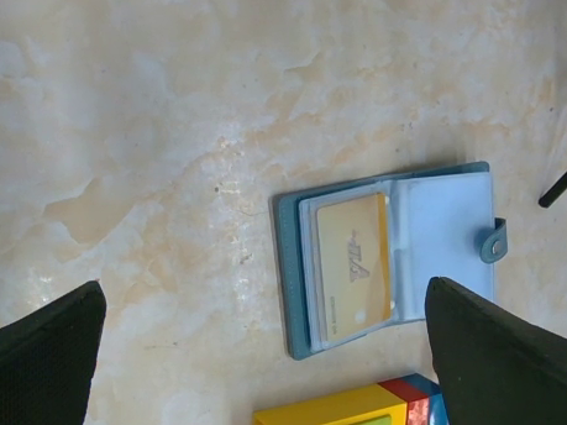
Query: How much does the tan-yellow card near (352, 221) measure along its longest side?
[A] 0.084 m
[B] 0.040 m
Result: [A] 0.084 m
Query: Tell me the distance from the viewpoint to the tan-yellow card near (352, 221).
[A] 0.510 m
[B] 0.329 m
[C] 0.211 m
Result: [B] 0.329 m
